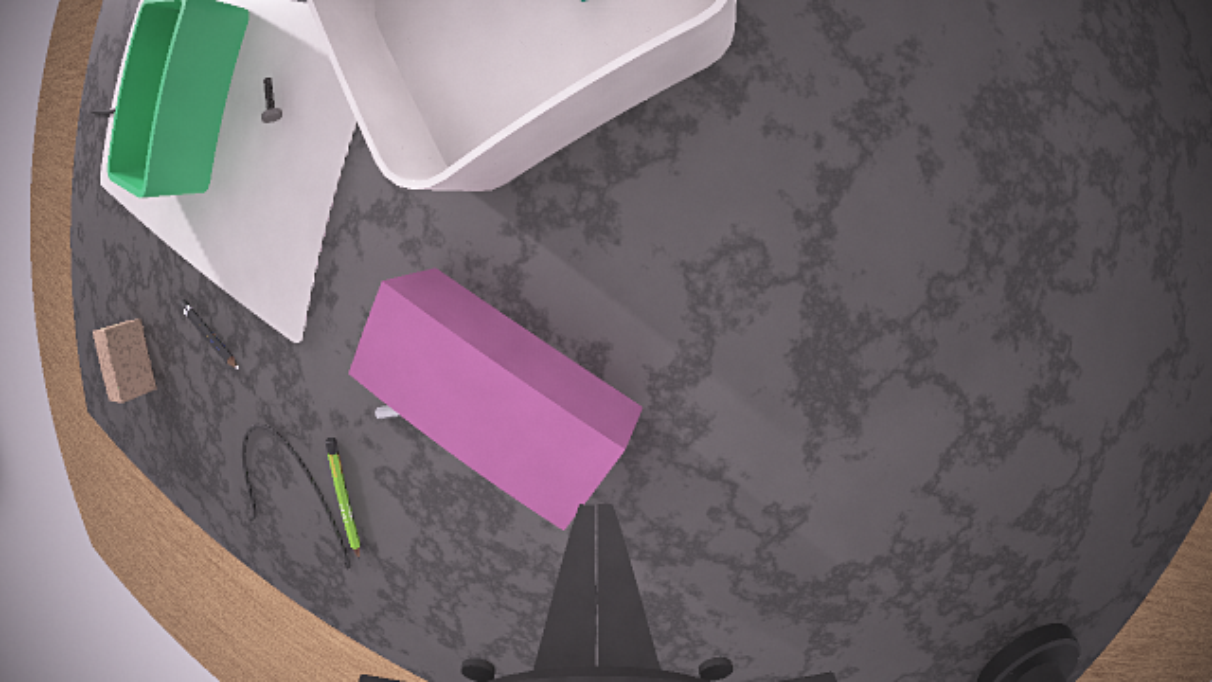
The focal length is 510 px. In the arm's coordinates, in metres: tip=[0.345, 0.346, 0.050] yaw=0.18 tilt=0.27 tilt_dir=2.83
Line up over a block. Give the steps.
Block: pixel (493, 393)
Going straight down, the gripper lands at: (660, 364)
Gap right in the picture ≈ -0.067 m
Gap up in the picture ≈ -0.003 m
Picture right, in the arm's axes = (cos(yaw), sin(yaw)) = (cos(0.18), sin(0.18)) = (0.984, 0.179)
Picture up, in the arm's axes = (-sin(yaw), cos(yaw)) = (-0.179, 0.984)
Move = gap right · picture right + gap up · picture up = -0.067 · (0.984, 0.179) + (-0.003) · (-0.179, 0.984) = (-0.065, -0.015) m
Goal = tip + move = (0.345, 0.346) + (-0.065, -0.015) = (0.280, 0.331) m
Length of the move = √((-0.065)² + (-0.015)²) = 0.067 m
Lined up already (within 0.02 m)? 0.067 ≥ 0.02, so no
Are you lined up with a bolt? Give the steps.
Bolt: pixel (273, 110)
Going straight down, the gripper lands at: (660, 364)
Gap right in the picture ≈ -0.240 m
Gap up in the picture ≈ 0.150 m
Picture right, in the arm's axes = (cos(yaw), sin(yaw)) = (cos(0.18), sin(0.18)) = (0.984, 0.179)
Picture up, in the arm's axes = (-sin(yaw), cos(yaw)) = (-0.179, 0.984)
Move = gap right · picture right + gap up · picture up = -0.240 · (0.984, 0.179) + 0.150 · (-0.179, 0.984) = (-0.263, 0.105) m
Goal = tip + move = (0.345, 0.346) + (-0.263, 0.105) = (0.082, 0.451) m
Length of the move = √((-0.263)² + 0.105²) = 0.283 m
Lined up (within 0.02 m)? 0.283 ≥ 0.02, so no
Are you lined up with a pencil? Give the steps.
Pencil: pixel (343, 493)
Going straight down, the gripper lands at: (660, 364)
Gap right in the picture ≈ -0.218 m
Gap up in the picture ≈ -0.112 m
Picture right, in the arm's axes = (cos(yaw), sin(yaw)) = (cos(0.18), sin(0.18)) = (0.984, 0.179)
Picture up, in the arm's axes = (-sin(yaw), cos(yaw)) = (-0.179, 0.984)
Move = gap right · picture right + gap up · picture up = -0.218 · (0.984, 0.179) + (-0.112) · (-0.179, 0.984) = (-0.194, -0.149) m
Goal = tip + move = (0.345, 0.346) + (-0.194, -0.149) = (0.151, 0.197) m
Length of the move = √((-0.194)² + (-0.149)²) = 0.245 m
Lined up (within 0.02 m)? 0.245 ≥ 0.02, so no
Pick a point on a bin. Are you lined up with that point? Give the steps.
Bin: pixel (180, 97)
Going straight down, the gripper lands at: (660, 364)
Gap right in the picture ≈ -0.313 m
Gap up in the picture ≈ 0.174 m
Picture right, in the arm's axes = (cos(yaw), sin(yaw)) = (cos(0.18), sin(0.18)) = (0.984, 0.179)
Picture up, in the arm's axes = (-sin(yaw), cos(yaw)) = (-0.179, 0.984)
Move = gap right · picture right + gap up · picture up = -0.313 · (0.984, 0.179) + 0.174 · (-0.179, 0.984) = (-0.339, 0.115) m
Goal = tip + move = (0.345, 0.346) + (-0.339, 0.115) = (0.006, 0.461) m
Length of the move = √((-0.339)² + 0.115²) = 0.358 m
Lined up (within 0.02 m)? 0.358 ≥ 0.02, so no
